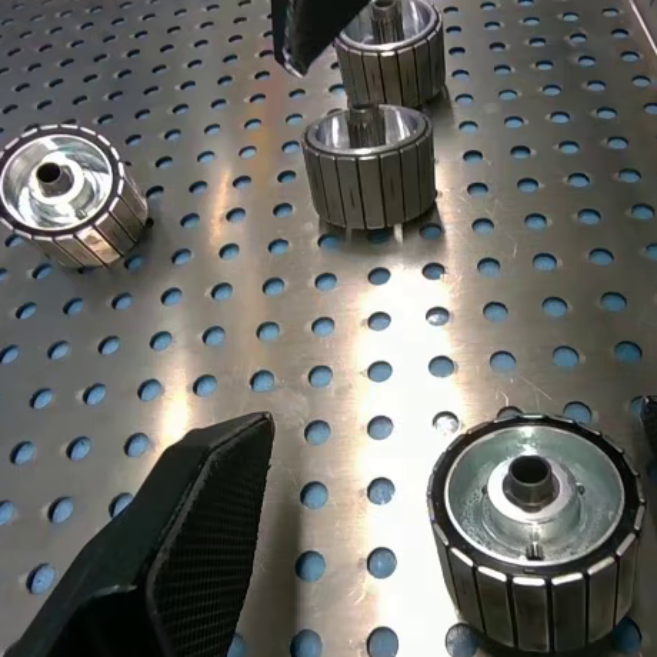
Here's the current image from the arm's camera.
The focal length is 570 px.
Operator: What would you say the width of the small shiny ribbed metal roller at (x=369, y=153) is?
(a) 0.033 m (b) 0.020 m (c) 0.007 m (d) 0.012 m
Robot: (a)
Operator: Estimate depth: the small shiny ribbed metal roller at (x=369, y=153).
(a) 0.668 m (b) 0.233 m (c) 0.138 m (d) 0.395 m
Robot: (c)
